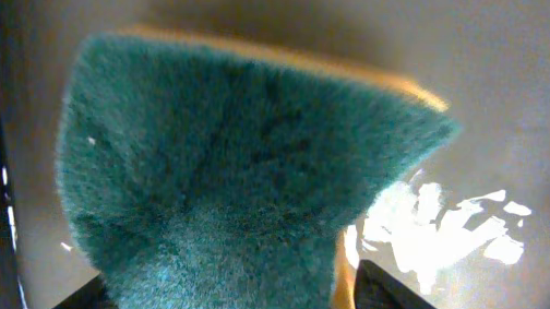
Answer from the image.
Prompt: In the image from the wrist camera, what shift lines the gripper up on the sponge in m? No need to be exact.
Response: Left 0.00 metres / up 0.05 metres

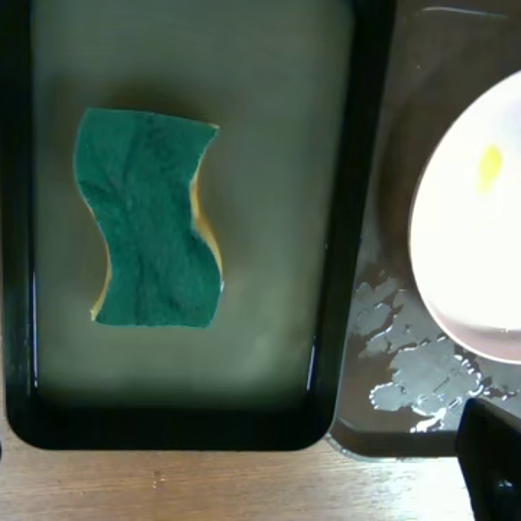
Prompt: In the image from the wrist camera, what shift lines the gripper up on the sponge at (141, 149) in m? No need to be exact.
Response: Left 0.05 metres / up 0.02 metres

